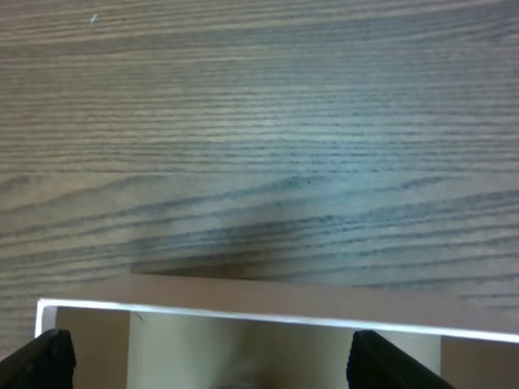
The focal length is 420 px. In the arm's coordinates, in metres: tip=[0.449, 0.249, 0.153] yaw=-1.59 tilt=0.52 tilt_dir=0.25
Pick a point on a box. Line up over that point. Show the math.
Box: at (177, 336)
Going straight down, the gripper lands at: (229, 305)
Error right in the image ≈ -0.041 m
Error up in the image ≈ -0.037 m
Image right, in the arm's axes = (cos(yaw), sin(yaw)) = (cos(-1.59), sin(-1.59)) = (-0.019, -1.000)
Image up, in the arm's axes = (-sin(yaw), cos(yaw)) = (1.000, -0.019)
Move = error right × image right + error up × image up = -0.041 × (-0.019, -1.000) + (-0.037) × (1.000, -0.019) = (-0.036, 0.042) m
Target = tip + move = (0.449, 0.249) + (-0.036, 0.042) = (0.413, 0.291) m
Distance to move = √((-0.036)² + 0.042²) = 0.055 m
Already lined up (within 0.02 m)? 0.055 ≥ 0.02, so no
